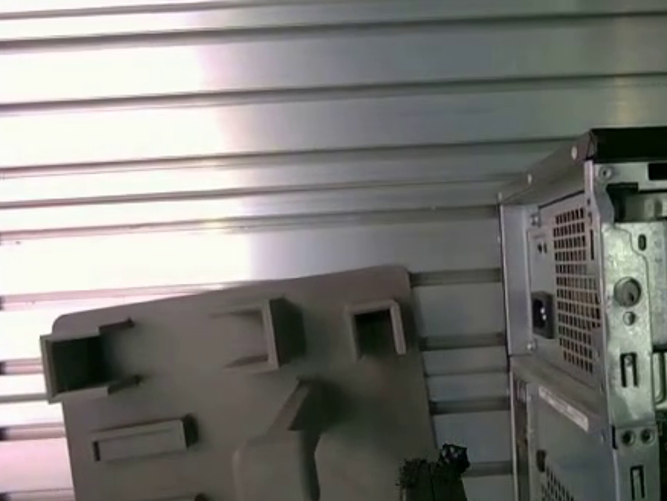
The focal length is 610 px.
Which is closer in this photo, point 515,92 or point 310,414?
point 310,414

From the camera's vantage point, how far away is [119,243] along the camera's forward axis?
38.5 centimetres

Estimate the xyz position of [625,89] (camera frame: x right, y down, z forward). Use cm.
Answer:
(18.3, -10.2, 36.4)

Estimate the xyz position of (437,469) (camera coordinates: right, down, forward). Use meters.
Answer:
(0.027, 0.056, 0.152)

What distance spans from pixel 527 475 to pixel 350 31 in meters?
0.283

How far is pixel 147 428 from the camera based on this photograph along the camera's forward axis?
1.184ft

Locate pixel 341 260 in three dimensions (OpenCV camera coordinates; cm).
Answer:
(0.5, 0.6, 37.3)

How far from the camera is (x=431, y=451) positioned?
0.361m

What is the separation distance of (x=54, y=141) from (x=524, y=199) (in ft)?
0.944

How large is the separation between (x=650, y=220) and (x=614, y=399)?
0.062 meters

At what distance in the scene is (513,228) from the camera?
1.173ft

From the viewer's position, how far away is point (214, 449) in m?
0.369

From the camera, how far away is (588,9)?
1.202 ft

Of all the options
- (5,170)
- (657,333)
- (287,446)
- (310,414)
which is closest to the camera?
(657,333)

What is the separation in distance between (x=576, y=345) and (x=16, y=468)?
33.7cm

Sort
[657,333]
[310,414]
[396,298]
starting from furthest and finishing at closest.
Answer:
[396,298] > [310,414] > [657,333]

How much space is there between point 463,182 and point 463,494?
25.8 centimetres

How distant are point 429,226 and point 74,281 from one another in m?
0.221

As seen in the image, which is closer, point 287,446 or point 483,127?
point 287,446

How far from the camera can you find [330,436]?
365 mm

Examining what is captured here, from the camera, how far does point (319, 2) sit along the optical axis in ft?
1.246

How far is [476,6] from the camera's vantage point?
1.221ft

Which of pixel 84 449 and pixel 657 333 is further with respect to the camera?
pixel 84 449
